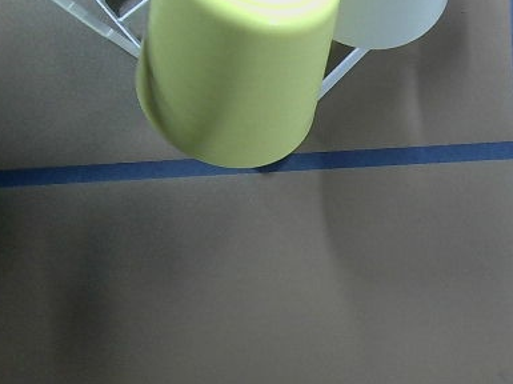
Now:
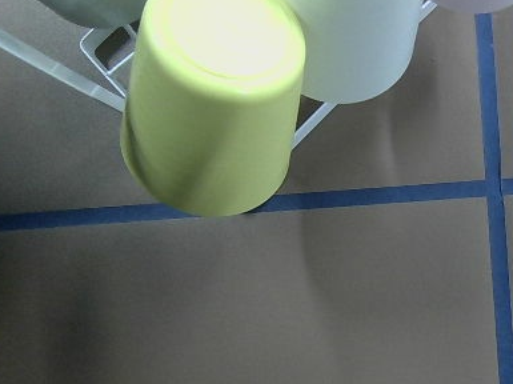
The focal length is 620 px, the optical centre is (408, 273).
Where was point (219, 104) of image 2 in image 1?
[249, 35]
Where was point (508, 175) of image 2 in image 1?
out of view
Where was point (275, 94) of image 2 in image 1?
[309, 27]
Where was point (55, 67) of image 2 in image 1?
[71, 5]
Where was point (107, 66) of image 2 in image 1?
[118, 13]
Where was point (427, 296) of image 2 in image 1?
[452, 263]
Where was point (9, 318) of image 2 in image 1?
[14, 278]
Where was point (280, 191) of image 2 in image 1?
[301, 148]
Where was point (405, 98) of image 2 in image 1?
[433, 52]
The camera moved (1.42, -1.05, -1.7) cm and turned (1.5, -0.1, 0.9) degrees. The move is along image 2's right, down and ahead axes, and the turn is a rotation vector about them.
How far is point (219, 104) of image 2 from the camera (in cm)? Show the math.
Same point in image 1: (249, 35)
Lens distortion: small
Without the rotation = (249, 35) rotated by (-1.5, 0.1, -0.9) degrees = (248, 56)
Shift in y = 56 - 104 = -48 px
Pixels from centre = 56 - 273 = -217 px
Depth = (focal length * move down - pixels from centre * move ahead) / shift = (620 * (-1.05) - (-217) * (-1.7)) / (-48) = (-651 - 368.9) / (-48) = -1019.9 / (-48) = 21.2 cm
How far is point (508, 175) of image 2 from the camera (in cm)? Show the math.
Same point in image 1: out of view, so can't triangulate
Depth ~ 36.4 cm
